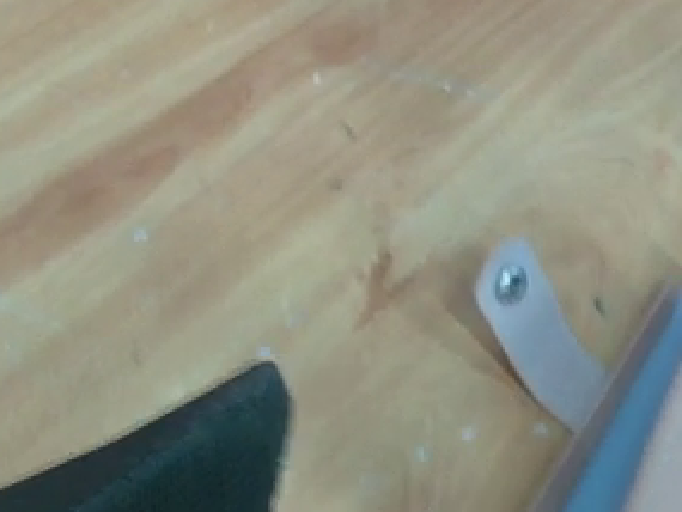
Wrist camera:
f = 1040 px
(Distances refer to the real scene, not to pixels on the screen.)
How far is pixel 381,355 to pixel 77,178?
Approximately 0.083 m

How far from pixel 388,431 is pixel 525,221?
Approximately 0.078 m

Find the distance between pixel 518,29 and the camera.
Approximately 0.328 m

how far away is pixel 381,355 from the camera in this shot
Approximately 0.267 m

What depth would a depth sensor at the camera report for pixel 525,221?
Approximately 0.298 m

